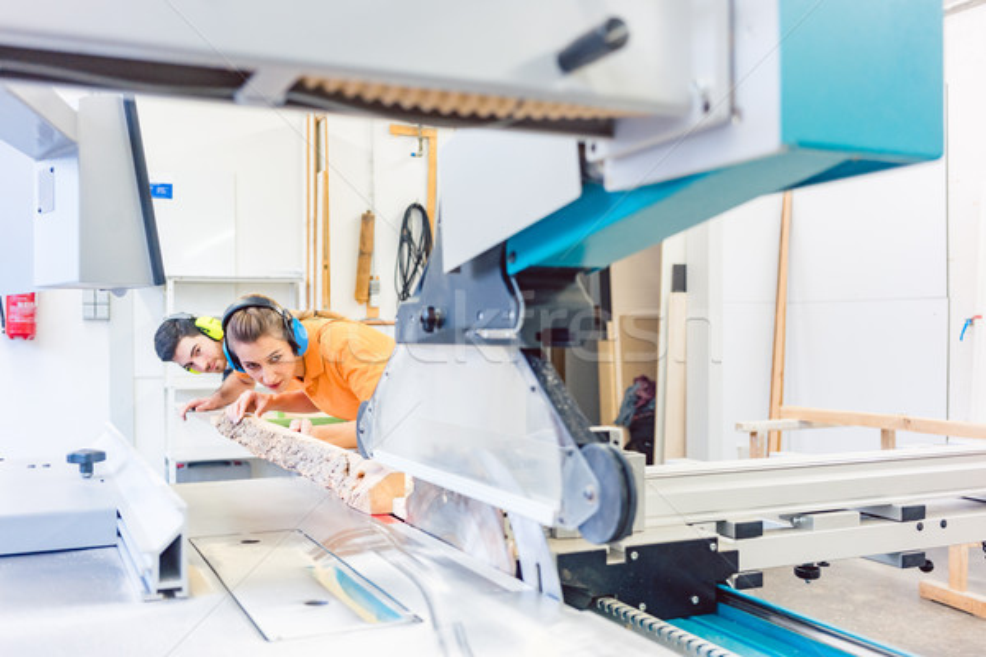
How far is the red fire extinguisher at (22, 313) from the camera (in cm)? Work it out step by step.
Endpoints: (21, 293), (21, 339)
Physical size ≈ 25.7 cm
Size in the image = 339 − 293 = 46 px
Focal length ≈ 800 px
Depth = focal length × physical size ÷ size in the image = 800 × 25.7 ÷ 46 = 447.0 cm
